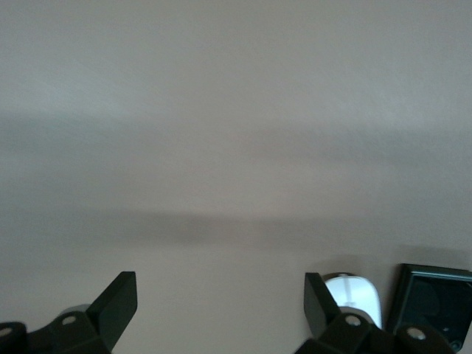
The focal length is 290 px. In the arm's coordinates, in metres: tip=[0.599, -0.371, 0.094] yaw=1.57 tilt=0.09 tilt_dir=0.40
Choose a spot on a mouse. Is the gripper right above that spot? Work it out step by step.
Mouse: at (355, 294)
Spot straight below the gripper: (223, 228)
Offset right in the picture ≈ 0.120 m
Offset up in the picture ≈ -0.061 m
Picture right, in the arm's axes = (cos(yaw), sin(yaw)) = (cos(1.57), sin(1.57)) = (0.001, 1.000)
Picture up, in the arm's axes = (-sin(yaw), cos(yaw)) = (-1.000, 0.001)
Move = offset right × picture right + offset up × picture up = 0.120 × (0.001, 1.000) + (-0.061) × (-1.000, 0.001) = (0.061, 0.120) m
Goal = tip + move = (0.599, -0.371) + (0.061, 0.120) = (0.660, -0.251) m
Length of the move = √(0.061² + 0.120²) = 0.135 m
Lined up (within 0.02 m)? 0.135 ≥ 0.02, so no
